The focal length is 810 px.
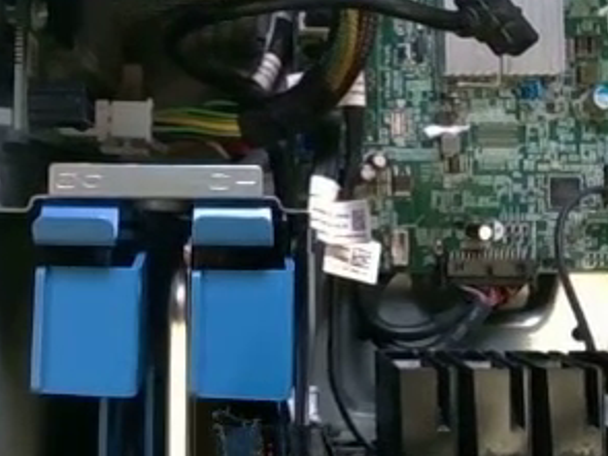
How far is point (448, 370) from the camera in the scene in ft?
0.79

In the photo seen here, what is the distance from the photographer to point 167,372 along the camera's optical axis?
0.17 metres

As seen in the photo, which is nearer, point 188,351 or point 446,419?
point 188,351

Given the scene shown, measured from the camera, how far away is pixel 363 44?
23.3 centimetres

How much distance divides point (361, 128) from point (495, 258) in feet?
0.28

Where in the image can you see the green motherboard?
(580, 116)

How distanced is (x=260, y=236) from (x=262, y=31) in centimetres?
14.7

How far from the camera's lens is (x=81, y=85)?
0.18 metres

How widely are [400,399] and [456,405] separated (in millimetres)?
16

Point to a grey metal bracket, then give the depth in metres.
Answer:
(155, 180), 0.165 metres

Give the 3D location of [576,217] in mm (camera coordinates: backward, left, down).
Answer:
(-317, -100, -5)

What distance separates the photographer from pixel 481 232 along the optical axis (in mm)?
304

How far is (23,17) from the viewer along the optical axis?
0.18m

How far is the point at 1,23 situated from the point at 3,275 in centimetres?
5.4

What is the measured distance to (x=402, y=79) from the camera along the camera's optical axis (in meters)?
0.31

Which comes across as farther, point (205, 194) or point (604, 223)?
point (604, 223)

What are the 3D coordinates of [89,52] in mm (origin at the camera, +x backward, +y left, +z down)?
(-213, 58, -48)

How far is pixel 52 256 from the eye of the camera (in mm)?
164

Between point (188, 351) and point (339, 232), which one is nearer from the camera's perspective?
point (188, 351)
